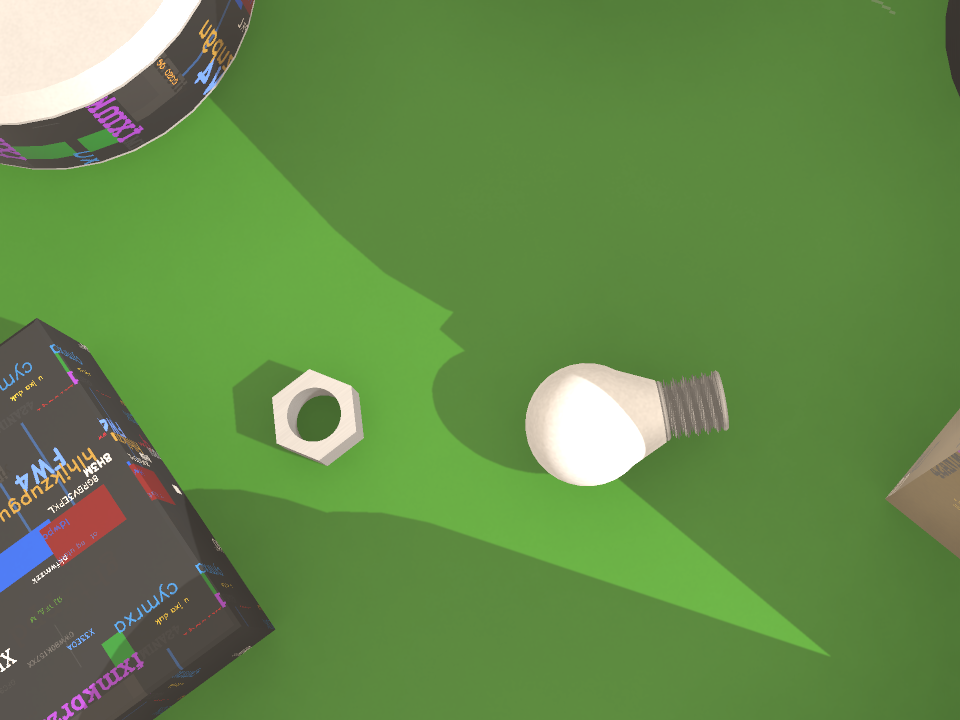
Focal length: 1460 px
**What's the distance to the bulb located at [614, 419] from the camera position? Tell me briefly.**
The bulb located at [614, 419] sits 0.268 metres from the camera.

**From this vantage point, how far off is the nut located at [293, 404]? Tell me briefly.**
The depth of the nut located at [293, 404] is 0.291 metres.

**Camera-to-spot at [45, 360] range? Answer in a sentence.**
The camera's distance to the spot at [45, 360] comes out to 0.276 metres.

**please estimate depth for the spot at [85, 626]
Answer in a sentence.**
The spot at [85, 626] lies at roughly 0.265 metres from the camera.

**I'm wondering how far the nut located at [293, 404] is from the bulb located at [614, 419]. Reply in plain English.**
Straight-line distance, the bulb located at [614, 419] to the nut located at [293, 404]: 0.066 metres.

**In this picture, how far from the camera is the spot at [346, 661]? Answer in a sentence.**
From where the picture was taken, the spot at [346, 661] is about 0.286 metres away.

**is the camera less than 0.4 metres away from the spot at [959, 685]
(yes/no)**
Yes

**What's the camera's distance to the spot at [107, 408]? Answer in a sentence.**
The distance between the lens and the spot at [107, 408] is 0.282 metres.

